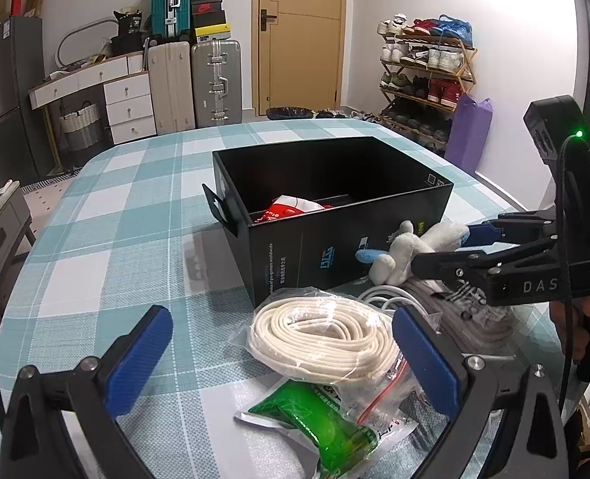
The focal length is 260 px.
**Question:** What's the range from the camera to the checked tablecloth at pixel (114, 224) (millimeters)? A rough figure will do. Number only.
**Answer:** 242

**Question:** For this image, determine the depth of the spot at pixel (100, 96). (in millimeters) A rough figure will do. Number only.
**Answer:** 1384

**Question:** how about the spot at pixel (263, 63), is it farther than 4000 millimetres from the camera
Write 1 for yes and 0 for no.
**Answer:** 0

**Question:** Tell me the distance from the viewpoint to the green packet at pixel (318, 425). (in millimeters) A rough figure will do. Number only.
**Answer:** 103

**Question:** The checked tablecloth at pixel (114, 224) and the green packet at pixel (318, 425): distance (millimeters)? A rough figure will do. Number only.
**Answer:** 275

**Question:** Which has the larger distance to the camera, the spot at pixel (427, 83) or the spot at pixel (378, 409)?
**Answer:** spot at pixel (427, 83)

